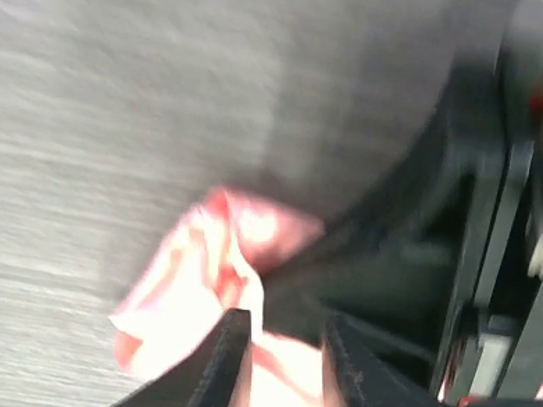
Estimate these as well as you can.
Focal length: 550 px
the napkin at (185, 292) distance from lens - 21.3 centimeters.
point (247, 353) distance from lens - 11.3 centimeters.
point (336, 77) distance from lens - 19.3 centimeters.
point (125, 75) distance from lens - 19.0 centimeters.
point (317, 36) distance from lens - 18.9 centimeters.
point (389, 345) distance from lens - 17.1 centimeters.
